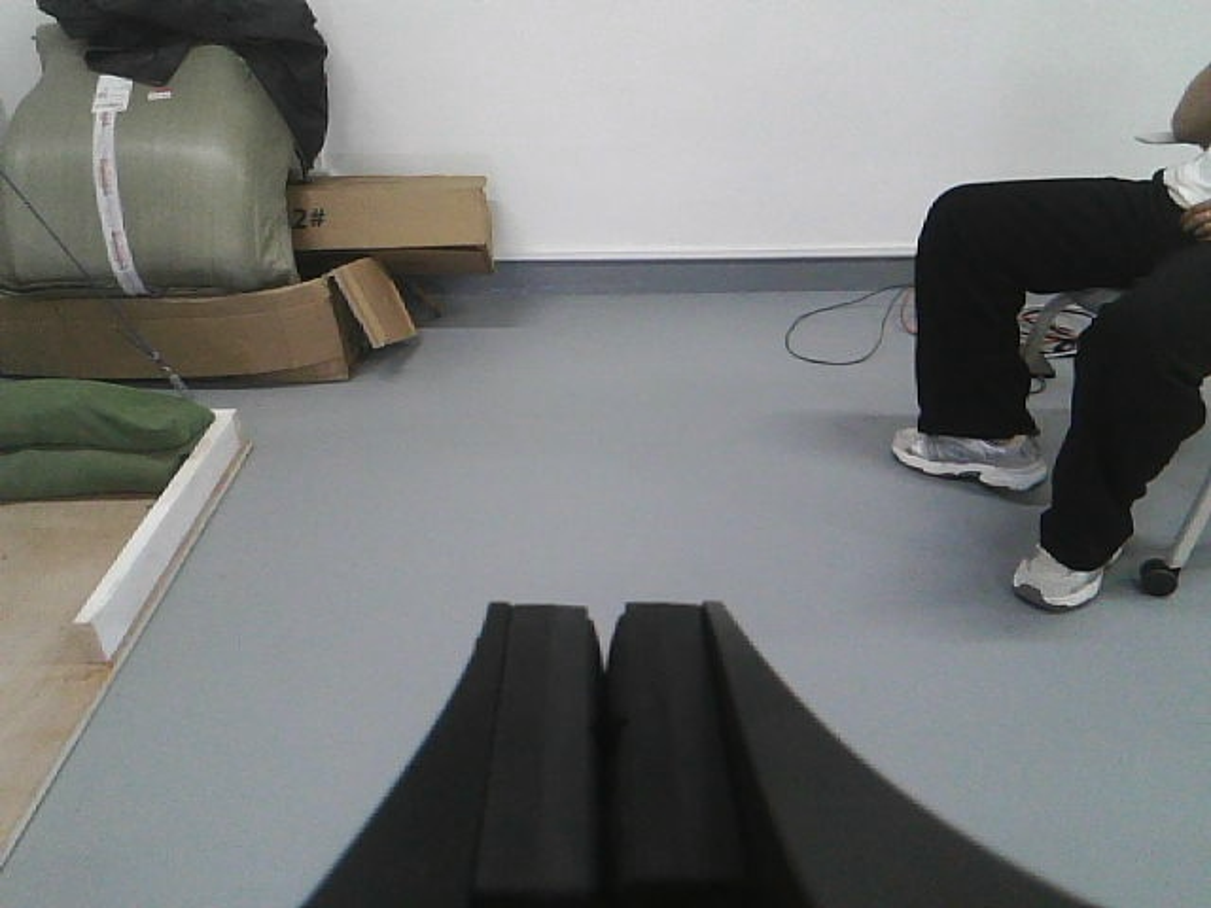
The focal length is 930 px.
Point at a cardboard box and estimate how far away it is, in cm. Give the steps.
Position in the image: (426, 226)
Edge pixels: (390, 176), (390, 269)
Size in pixels = 269 - 176 = 93 px
Physical size ≈ 24.1 cm
Depth = focal length * physical size / size in pixels = 930 * 24.1 / 93 = 241.0 cm
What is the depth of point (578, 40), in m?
2.360
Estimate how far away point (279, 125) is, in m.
2.228
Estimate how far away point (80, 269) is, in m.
1.982
